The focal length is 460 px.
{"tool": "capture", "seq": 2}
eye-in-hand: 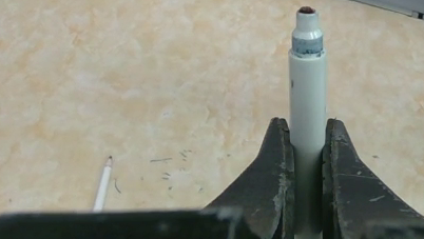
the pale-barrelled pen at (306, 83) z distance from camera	10.5 cm
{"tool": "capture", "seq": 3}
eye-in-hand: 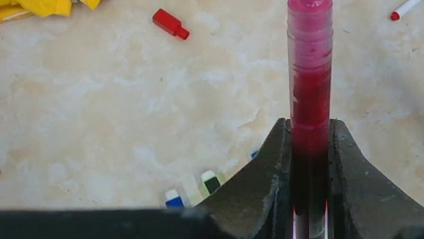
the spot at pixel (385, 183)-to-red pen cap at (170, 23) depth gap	32.4 cm
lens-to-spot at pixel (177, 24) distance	41.7 cm
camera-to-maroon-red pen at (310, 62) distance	9.6 cm
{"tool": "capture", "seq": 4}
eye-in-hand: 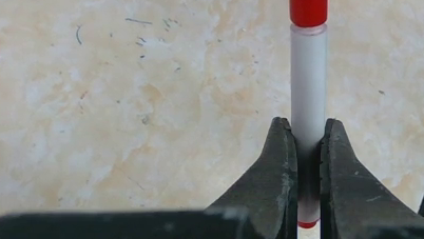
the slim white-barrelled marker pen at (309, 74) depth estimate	11.1 cm
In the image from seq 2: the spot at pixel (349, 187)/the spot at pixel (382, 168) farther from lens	the spot at pixel (382, 168)
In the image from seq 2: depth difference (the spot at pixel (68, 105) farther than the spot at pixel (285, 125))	48.6 cm
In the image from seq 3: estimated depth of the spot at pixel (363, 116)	40.5 cm
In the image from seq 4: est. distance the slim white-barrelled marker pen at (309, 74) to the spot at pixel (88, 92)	33.9 cm
